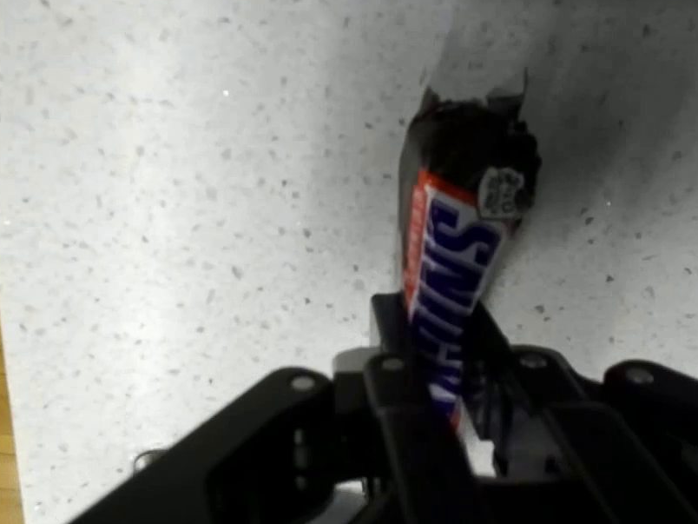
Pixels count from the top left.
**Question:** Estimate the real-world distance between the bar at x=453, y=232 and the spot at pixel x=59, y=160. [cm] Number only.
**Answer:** 10.9

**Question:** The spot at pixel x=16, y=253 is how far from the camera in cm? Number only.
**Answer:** 18.3

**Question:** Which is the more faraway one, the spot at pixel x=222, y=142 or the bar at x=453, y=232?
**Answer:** spot at pixel x=222, y=142

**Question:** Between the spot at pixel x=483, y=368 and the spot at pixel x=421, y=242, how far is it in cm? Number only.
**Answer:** 3.1

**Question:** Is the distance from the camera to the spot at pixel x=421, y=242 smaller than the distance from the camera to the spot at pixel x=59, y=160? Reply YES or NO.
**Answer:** YES

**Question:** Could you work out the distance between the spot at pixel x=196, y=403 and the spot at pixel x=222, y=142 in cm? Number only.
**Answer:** 9.3

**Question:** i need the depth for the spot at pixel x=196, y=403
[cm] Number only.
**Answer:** 21.4

